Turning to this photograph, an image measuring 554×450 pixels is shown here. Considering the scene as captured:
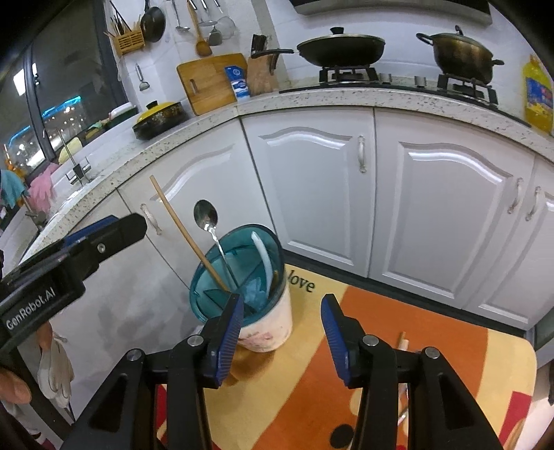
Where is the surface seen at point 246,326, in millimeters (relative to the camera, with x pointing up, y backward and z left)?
(-78, -196, 32)

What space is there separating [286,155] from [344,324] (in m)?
0.66

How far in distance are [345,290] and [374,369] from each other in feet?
0.91

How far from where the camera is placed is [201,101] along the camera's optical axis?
73.8 cm

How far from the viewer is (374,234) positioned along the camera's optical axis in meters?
0.67

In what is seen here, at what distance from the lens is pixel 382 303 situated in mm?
291

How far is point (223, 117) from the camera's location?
56.6 cm

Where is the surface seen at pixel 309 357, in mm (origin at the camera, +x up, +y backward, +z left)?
(-152, -263, -42)

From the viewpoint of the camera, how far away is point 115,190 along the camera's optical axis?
15.79 inches

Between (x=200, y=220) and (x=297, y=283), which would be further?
(x=297, y=283)

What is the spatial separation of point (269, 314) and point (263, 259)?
0.07 m

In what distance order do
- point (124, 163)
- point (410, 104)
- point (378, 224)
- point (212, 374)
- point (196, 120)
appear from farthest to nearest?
point (378, 224) > point (196, 120) > point (124, 163) > point (410, 104) > point (212, 374)

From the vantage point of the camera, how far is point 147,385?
5.5 centimetres

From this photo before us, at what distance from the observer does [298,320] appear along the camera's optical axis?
0.31 metres

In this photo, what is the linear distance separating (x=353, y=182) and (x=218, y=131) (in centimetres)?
45.0

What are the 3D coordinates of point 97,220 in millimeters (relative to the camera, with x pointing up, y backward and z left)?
(63, -380, 446)

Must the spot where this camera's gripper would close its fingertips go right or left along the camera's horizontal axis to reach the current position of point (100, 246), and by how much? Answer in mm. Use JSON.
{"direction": "left", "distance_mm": 102}

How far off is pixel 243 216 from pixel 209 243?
7.11 inches

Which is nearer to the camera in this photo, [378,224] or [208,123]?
[208,123]

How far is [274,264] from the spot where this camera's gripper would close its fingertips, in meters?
0.11

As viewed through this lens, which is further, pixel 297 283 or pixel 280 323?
pixel 297 283

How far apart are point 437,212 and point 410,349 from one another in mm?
418

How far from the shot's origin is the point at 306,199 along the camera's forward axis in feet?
2.47

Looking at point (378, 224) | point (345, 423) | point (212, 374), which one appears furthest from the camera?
point (378, 224)

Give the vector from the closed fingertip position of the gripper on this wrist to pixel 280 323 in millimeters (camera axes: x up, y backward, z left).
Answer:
(-52, -106, 0)

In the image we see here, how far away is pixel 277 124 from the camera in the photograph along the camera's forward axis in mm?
585

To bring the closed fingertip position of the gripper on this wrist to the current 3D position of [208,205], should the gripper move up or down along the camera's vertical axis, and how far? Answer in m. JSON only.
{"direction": "up", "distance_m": 0.086}
